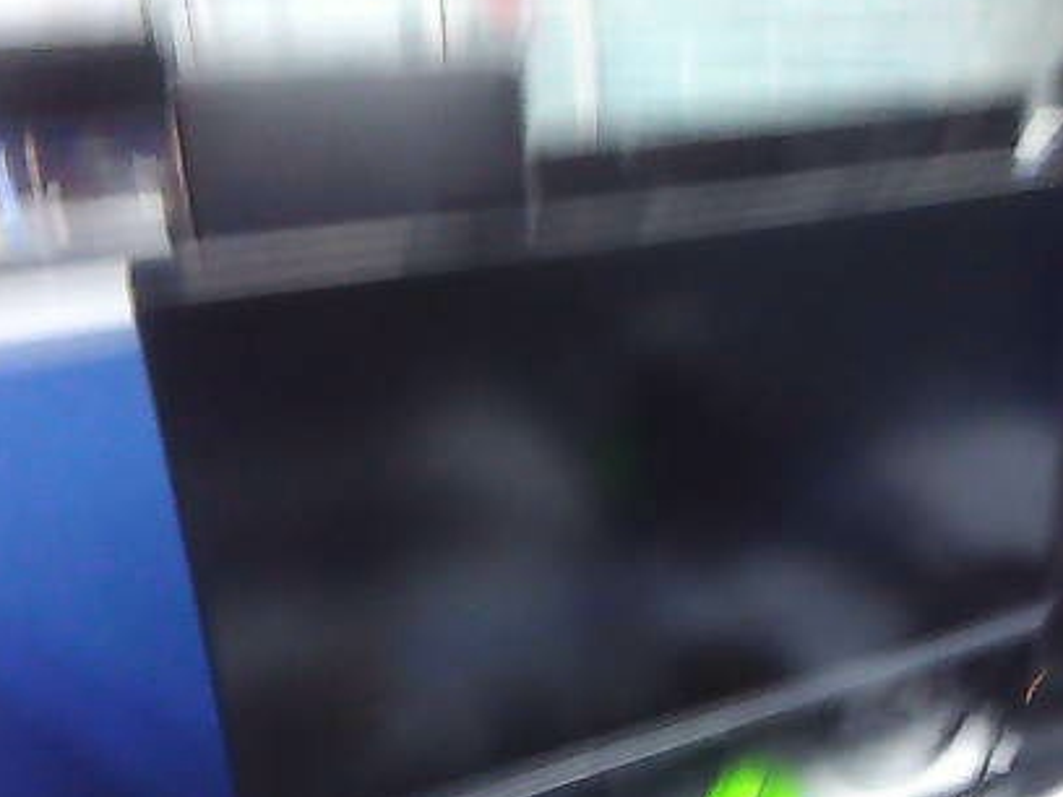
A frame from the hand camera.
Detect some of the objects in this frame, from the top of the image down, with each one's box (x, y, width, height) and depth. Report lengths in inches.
1. black computer monitor: [175, 70, 349, 167]; 36.0 in
2. black computer monitor: [532, 99, 489, 102]; 42.4 in

